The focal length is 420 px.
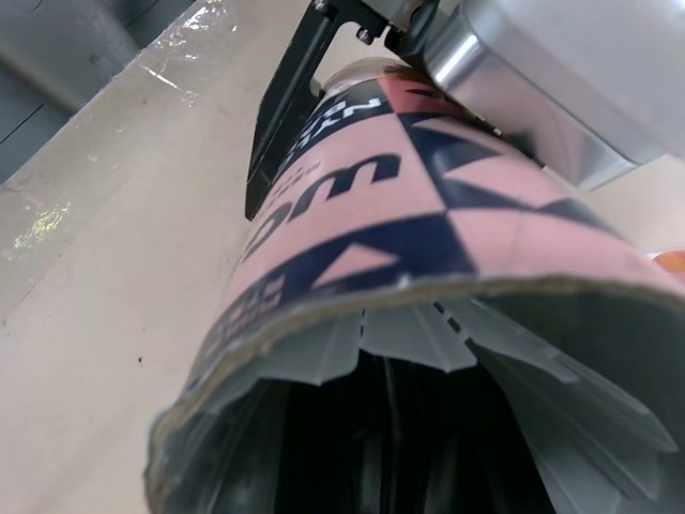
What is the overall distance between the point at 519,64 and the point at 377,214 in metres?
0.035

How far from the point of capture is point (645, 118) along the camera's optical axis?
2.41 inches

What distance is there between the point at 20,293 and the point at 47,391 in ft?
0.121

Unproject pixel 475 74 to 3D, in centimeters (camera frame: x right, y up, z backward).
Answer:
(2.2, 3.1, -7.0)

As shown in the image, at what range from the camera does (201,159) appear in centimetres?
17.6

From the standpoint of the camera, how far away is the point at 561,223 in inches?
1.96

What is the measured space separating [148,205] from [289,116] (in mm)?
72

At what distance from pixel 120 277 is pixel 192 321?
0.032 metres

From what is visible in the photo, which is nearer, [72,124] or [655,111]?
[655,111]

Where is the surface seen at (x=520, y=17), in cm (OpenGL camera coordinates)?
(2.6, 3.6, -6.1)

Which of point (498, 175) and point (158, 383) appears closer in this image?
point (498, 175)

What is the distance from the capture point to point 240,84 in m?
0.184

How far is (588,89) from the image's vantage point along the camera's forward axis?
62mm

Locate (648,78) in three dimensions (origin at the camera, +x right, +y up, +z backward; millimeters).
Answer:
(43, 25, -58)

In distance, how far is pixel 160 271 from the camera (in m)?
0.167

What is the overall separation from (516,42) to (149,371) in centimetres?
16.1

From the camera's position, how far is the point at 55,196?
0.159 meters

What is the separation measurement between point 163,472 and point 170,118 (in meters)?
0.157

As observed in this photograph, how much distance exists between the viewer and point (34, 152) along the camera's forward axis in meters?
0.163

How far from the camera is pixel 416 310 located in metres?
0.067

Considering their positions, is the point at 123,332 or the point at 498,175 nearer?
the point at 498,175
